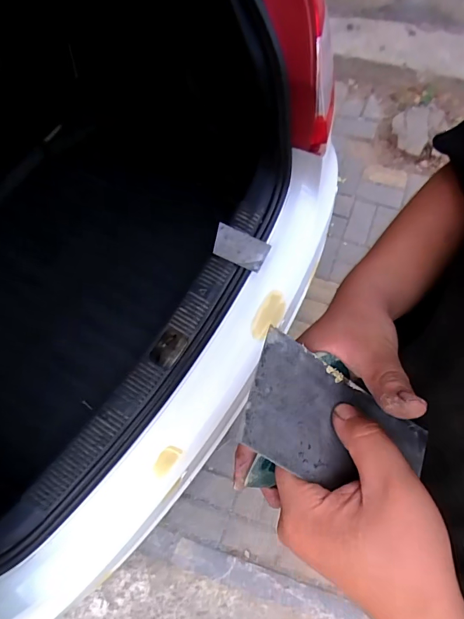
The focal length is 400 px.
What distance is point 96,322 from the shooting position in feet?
3.53

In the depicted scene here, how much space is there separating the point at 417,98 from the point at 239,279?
57.37 inches

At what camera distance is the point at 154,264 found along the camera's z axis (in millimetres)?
1071

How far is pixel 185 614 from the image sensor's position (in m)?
1.23

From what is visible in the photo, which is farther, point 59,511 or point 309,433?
point 59,511

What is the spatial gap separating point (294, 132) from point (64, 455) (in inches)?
37.34

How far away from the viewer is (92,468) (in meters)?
0.81

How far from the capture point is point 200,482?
1.34 metres

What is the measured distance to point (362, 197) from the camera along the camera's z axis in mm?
1625

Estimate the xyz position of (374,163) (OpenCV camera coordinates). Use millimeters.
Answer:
(601, -610, 1659)

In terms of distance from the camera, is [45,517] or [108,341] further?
[108,341]

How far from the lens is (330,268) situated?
5.388ft

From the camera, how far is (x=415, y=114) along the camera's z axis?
5.472 feet

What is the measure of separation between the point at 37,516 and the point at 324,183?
36.00 inches

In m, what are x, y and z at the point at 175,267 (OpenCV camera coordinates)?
(-0.140, -0.106, 1.052)

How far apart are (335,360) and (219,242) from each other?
704 millimetres

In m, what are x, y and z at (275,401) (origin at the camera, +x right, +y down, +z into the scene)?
(0.027, 0.056, 0.238)

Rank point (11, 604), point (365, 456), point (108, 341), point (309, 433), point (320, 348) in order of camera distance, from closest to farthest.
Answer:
point (365, 456), point (309, 433), point (320, 348), point (11, 604), point (108, 341)

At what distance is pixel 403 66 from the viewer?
69.00 inches

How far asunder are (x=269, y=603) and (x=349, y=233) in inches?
53.27

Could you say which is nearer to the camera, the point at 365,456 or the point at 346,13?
the point at 365,456

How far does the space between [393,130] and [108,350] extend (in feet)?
4.78

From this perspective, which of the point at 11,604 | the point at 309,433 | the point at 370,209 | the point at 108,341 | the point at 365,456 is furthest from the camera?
the point at 370,209
